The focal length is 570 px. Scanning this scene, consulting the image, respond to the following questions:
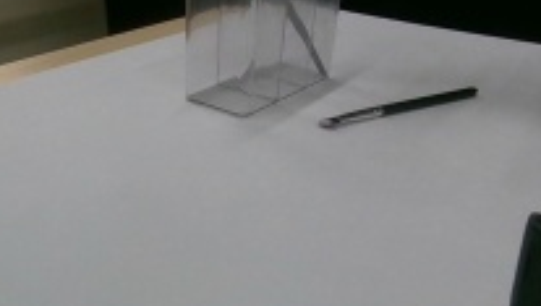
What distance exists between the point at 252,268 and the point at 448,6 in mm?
862

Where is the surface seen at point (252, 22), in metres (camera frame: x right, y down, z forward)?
(-0.014, -0.086, 0.389)

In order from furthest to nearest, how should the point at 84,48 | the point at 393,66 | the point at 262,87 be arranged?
1. the point at 84,48
2. the point at 393,66
3. the point at 262,87

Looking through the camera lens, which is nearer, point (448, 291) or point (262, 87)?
point (448, 291)

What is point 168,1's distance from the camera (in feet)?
4.74

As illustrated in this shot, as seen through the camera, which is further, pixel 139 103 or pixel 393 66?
pixel 393 66

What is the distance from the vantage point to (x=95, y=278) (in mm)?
243

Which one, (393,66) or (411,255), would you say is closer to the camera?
(411,255)

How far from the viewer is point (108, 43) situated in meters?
0.62

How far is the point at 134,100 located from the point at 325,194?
0.579 feet

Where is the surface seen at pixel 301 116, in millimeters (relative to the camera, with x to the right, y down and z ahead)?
(21, -26, 426)

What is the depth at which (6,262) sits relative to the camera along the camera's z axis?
245mm

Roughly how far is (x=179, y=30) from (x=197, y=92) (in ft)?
0.95

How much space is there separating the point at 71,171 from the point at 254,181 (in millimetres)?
109

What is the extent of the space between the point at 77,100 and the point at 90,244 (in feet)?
0.60

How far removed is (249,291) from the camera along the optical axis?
24.7cm

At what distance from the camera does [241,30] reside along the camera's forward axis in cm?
39.4

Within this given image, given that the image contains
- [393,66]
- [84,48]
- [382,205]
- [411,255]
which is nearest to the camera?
[411,255]

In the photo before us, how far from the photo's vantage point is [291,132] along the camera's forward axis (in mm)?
400

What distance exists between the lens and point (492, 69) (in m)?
0.55

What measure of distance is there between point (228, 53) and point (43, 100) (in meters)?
0.14

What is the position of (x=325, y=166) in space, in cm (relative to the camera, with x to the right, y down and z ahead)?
(3.2, 0.9, 36.0)

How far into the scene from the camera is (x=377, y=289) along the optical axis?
26.0cm
